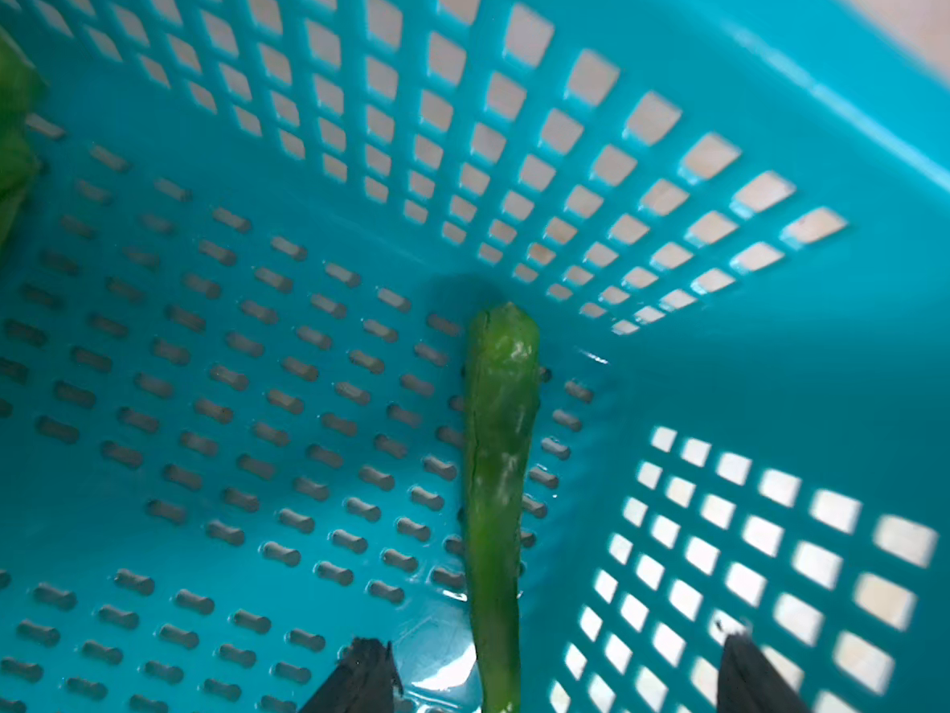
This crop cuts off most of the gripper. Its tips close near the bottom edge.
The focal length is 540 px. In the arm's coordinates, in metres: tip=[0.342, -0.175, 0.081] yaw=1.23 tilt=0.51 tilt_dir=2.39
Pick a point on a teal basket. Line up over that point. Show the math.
Teal basket: at (376, 121)
Spot straight below the gripper: (498, 561)
Gap right in the image ≈ -0.030 m
Gap up in the image ≈ 0.102 m
Image right, in the arm's axes = (cos(yaw), sin(yaw)) = (cos(1.23), sin(1.23)) = (0.334, 0.942)
Image up, in the arm's axes = (-sin(yaw), cos(yaw)) = (-0.942, 0.334)
Move = gap right × image right + gap up × image up = -0.030 × (0.334, 0.942) + 0.102 × (-0.942, 0.334) = (-0.106, 0.006) m
New position = tip + move = (0.342, -0.175) + (-0.106, 0.006) = (0.236, -0.169) m
Length of the move = √((-0.106)² + 0.006²) = 0.106 m
Lined up before the move (within 0.02 m)? 0.106 ≥ 0.02, so no
